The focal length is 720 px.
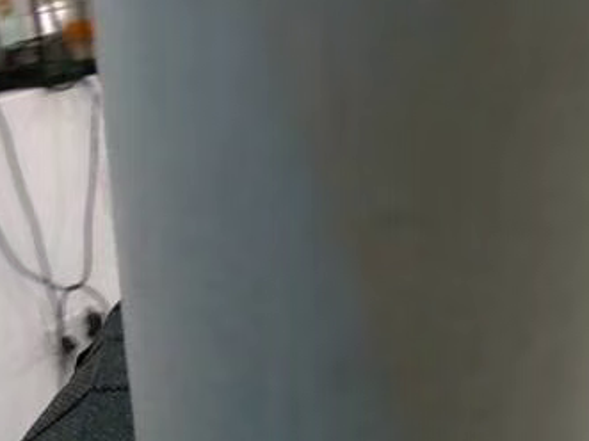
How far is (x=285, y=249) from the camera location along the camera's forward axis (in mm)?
46

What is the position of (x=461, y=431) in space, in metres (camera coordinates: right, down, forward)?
(0.011, 0.014, 0.050)

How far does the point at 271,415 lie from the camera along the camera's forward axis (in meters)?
0.051

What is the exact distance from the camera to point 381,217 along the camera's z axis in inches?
1.72

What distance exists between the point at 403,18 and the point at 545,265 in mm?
18

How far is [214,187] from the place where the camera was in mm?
46

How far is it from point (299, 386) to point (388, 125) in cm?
1.9

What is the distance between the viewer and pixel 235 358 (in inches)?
1.97

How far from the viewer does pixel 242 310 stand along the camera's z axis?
0.048 meters

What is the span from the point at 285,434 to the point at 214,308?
0.034 feet

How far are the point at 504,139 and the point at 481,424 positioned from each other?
20mm

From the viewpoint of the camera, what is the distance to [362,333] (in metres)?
0.047

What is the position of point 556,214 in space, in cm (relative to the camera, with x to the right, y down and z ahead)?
(1.6, 0.0, 4.5)

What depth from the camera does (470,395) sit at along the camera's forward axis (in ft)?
0.160

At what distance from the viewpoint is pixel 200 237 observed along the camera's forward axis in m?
0.048

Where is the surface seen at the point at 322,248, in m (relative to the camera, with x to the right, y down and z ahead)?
(0.002, 0.002, 0.045)
